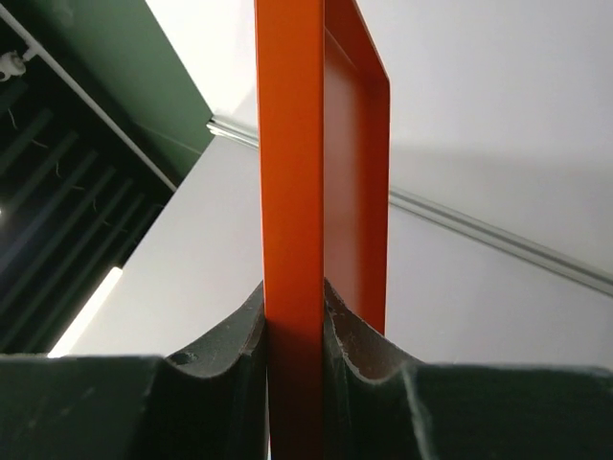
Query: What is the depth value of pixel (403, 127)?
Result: Roughly 22.5 inches.
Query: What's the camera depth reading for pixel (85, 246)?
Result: Roughly 82.6 inches.
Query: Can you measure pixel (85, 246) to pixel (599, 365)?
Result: Roughly 89.9 inches.
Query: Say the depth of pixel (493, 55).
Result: Roughly 15.4 inches.
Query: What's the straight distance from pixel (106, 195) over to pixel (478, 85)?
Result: Roughly 81.7 inches.
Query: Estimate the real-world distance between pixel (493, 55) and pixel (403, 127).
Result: Roughly 7.5 inches.
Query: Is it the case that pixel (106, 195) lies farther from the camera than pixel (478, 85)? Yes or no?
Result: Yes.
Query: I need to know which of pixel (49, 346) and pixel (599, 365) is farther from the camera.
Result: Pixel (49, 346).
